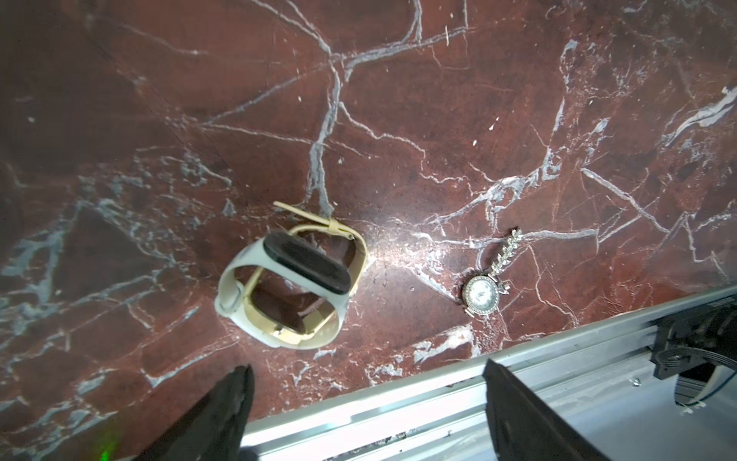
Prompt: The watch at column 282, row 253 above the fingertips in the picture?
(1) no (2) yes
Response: (2)

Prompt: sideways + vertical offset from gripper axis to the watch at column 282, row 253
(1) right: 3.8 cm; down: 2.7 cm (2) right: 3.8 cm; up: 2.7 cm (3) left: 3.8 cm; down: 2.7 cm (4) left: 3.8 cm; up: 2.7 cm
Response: (4)

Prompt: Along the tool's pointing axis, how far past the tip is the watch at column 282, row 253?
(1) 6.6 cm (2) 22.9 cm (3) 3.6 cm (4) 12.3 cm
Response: (3)

